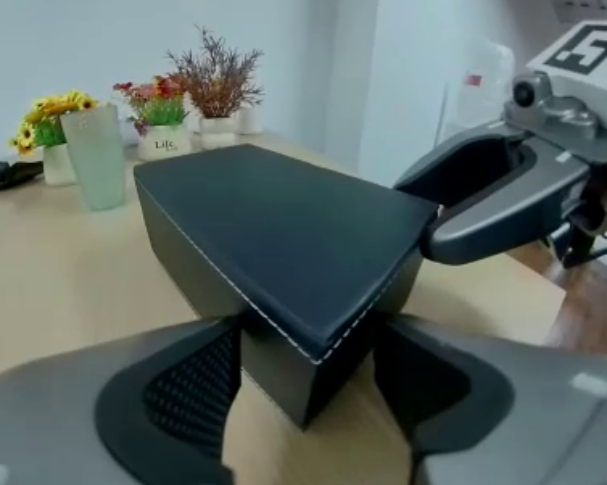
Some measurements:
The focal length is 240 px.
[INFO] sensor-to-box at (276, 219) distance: 12.0 cm
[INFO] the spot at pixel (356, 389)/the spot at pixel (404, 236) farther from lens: the spot at pixel (356, 389)
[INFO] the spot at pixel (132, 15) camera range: 49.9 cm
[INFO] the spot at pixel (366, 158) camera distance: 101.7 cm
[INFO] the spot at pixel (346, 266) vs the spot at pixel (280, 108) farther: the spot at pixel (280, 108)
